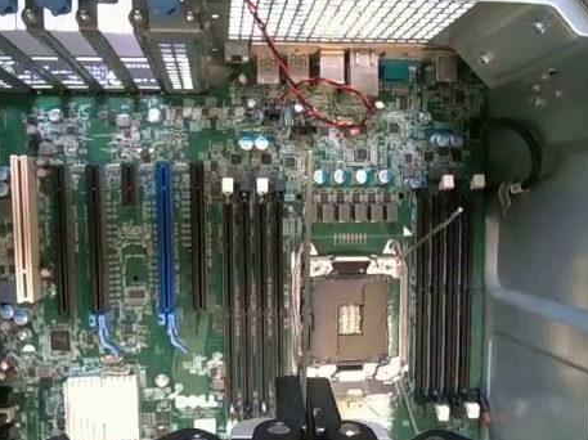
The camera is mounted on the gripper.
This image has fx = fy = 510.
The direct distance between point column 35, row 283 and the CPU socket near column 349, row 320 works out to 19.5 centimeters.
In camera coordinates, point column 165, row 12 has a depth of 19.7 centimeters.
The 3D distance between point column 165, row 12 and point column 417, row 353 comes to 25.3 centimeters.
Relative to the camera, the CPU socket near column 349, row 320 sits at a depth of 32.8 centimeters.
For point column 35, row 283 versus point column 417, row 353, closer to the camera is point column 35, row 283.
